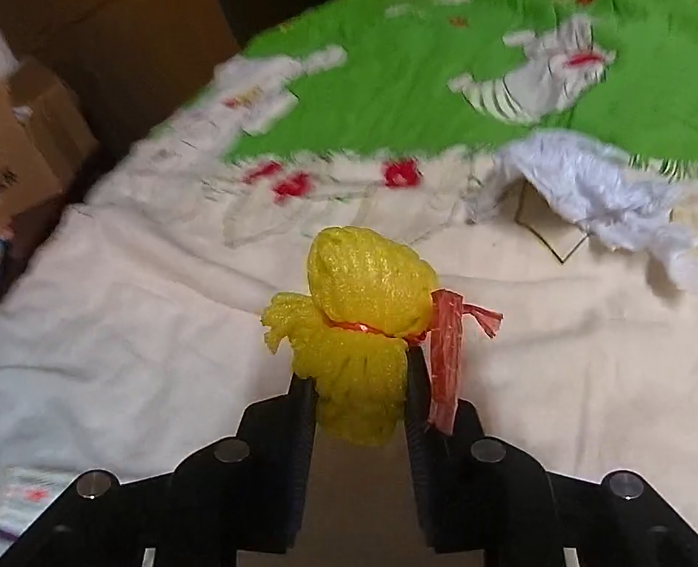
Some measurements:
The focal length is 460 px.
Operator: Length of the straight line joining the crumpled white plastic wrap @ <598, 194> and point <544, 502>?
1) 13.4 centimeters
2) 8.3 centimeters
Robot: 1
Operator: Point <607, 373> and point <97, 442>: distance?
1) 43.0 centimeters
2) 23.6 centimeters
3) 78.4 centimeters
4) 142.9 centimeters
Robot: 2
Operator: Please tell me the depth of the crumpled white plastic wrap @ <598, 194> as seen from the camera.
1) 9.5 centimeters
2) 15.7 centimeters
3) 25.9 centimeters
4) 5.7 centimeters
Robot: 2
Operator: In the actual world, point <341, 342> is how far from point <312, 179>?
1) 27.1 centimeters
2) 18.2 centimeters
Robot: 2
Operator: What distance is point <341, 342> from the camera at?
1) 11.6 centimeters
2) 2.9 centimeters
3) 5.8 centimeters
Robot: 1
Operator: How far does the camera sit from point <97, 442>?
1) 20.2 centimeters
2) 9.9 centimeters
3) 6.9 centimeters
4) 14.1 centimeters
Robot: 1
Operator: Where along the depth axis is point <544, 502>, counting from the camera?
1) 6.2 centimeters
2) 4.0 centimeters
Robot: 1
